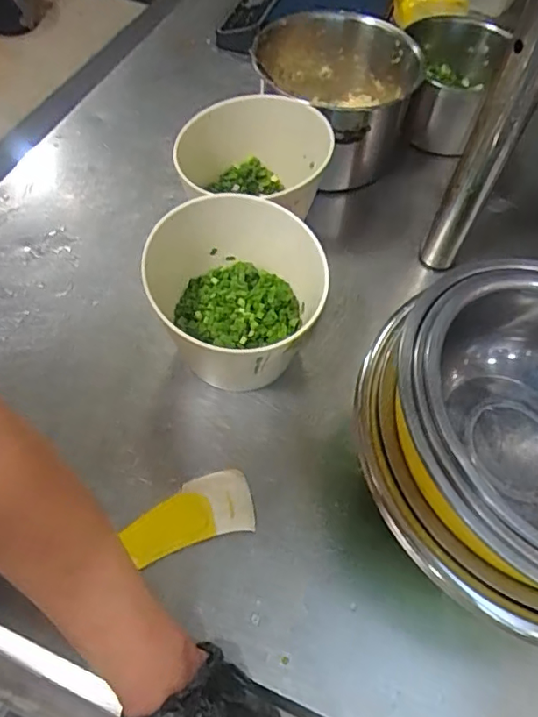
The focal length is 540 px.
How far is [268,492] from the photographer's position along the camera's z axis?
0.44 metres

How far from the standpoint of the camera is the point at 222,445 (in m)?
0.46

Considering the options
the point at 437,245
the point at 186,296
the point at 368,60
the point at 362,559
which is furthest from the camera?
the point at 368,60

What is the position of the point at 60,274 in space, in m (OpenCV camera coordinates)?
(-0.206, -0.083, 0.536)

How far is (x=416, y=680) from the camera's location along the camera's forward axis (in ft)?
1.23

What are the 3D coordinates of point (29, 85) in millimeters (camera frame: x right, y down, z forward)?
(-812, -925, 1832)

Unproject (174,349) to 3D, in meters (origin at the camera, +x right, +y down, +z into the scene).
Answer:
(-0.087, -0.008, 0.498)

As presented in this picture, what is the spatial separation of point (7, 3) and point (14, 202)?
5.130 feet

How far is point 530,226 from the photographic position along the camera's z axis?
644mm

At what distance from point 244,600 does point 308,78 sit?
22.50 inches

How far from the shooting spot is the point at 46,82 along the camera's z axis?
6.108 ft

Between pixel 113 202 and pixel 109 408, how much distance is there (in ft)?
0.80

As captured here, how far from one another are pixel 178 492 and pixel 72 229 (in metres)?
0.30

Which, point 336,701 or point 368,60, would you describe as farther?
point 368,60

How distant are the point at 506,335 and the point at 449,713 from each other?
0.27 metres

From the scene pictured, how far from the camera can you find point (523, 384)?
0.43m

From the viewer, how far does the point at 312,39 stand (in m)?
0.62

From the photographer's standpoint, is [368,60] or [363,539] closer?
[363,539]

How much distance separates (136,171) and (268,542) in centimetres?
42.2

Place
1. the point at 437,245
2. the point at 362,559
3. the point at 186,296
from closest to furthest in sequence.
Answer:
the point at 362,559
the point at 186,296
the point at 437,245

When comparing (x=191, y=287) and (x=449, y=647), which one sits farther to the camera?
(x=191, y=287)

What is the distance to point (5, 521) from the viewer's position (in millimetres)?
276

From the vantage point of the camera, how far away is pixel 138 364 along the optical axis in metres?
0.49
